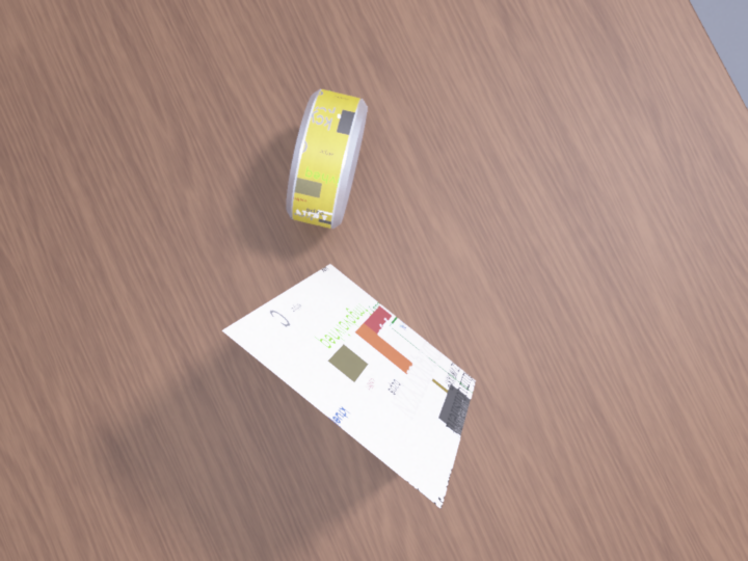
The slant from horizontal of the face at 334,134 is 6 degrees.
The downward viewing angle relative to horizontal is 82 degrees.
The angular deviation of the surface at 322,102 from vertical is 53 degrees.
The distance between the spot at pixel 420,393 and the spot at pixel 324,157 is 5.9 inches.
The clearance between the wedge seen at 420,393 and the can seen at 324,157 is 1.1 inches.
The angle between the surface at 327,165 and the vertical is 71 degrees.
